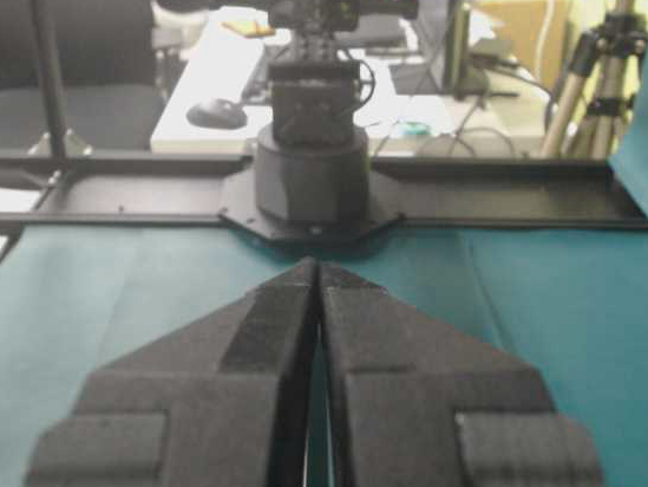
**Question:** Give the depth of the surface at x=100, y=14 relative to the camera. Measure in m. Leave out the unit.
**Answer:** 1.70

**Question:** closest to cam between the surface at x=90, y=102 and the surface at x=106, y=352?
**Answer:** surface at x=106, y=352

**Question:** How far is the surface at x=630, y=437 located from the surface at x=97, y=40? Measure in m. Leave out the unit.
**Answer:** 1.50

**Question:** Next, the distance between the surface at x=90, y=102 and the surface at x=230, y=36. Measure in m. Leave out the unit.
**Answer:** 0.35

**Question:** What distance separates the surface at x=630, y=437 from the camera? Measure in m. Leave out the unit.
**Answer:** 0.56

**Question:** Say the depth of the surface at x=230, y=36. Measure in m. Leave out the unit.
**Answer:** 1.76

